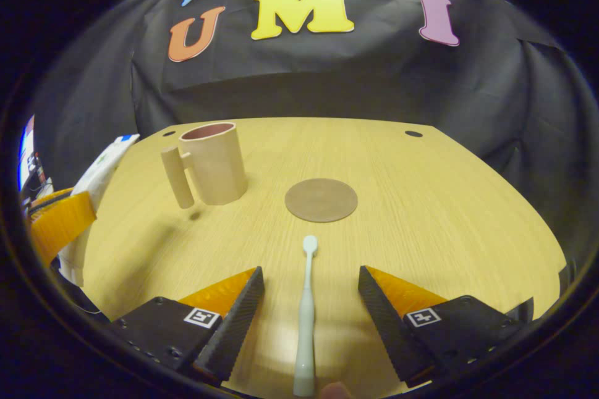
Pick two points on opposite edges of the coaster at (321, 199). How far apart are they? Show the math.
Actual size ≈ 9.2 cm
Edges: (284, 200), (357, 200)
Size in pixels = 357 - 284 = 73 px
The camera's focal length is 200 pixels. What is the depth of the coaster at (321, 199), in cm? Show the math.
Distance = focal length * actual size / size in pixels = 200 * 9.2 / 73 = 25.2 cm
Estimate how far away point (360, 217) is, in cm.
21.7
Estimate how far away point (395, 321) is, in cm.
6.5
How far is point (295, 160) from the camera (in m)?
0.349
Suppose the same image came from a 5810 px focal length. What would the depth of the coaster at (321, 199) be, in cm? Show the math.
Distance = focal length * actual size / size in pixels = 5810 * 9.2 / 73 = 732.2 cm
